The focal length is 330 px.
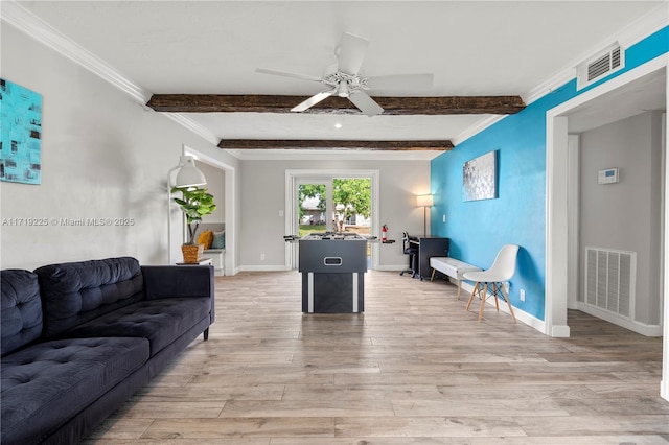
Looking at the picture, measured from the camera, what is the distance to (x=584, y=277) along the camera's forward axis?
400cm

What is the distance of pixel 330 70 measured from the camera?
7.79 ft

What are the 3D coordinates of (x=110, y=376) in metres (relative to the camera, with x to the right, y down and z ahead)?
(-1.13, 0.78, 1.66)

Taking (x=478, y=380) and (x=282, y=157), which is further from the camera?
(x=282, y=157)

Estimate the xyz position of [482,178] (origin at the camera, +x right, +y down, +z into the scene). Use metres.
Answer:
(2.04, -0.61, 4.51)

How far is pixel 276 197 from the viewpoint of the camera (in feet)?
22.5

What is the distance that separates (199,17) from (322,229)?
524cm

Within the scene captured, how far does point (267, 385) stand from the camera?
2227mm

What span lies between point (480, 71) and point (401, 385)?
2.72m

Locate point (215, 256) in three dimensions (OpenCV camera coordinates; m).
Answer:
(-2.28, 0.65, 6.29)

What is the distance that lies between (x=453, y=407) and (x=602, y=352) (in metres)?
1.74

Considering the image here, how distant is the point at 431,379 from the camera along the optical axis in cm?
231

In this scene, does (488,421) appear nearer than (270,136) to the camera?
Yes

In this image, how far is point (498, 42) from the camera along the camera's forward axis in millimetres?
2457

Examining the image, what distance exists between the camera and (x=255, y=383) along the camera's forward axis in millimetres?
2258

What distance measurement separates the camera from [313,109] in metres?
3.57

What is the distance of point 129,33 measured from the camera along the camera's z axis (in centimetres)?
234

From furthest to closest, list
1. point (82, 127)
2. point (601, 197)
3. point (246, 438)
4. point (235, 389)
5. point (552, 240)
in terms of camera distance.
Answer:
1. point (601, 197)
2. point (552, 240)
3. point (82, 127)
4. point (235, 389)
5. point (246, 438)

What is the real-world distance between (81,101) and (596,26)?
3.86 m

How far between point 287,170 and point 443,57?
178 inches

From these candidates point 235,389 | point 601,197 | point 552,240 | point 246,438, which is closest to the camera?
point 246,438

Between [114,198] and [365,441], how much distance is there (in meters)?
2.91

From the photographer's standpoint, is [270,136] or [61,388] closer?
[61,388]
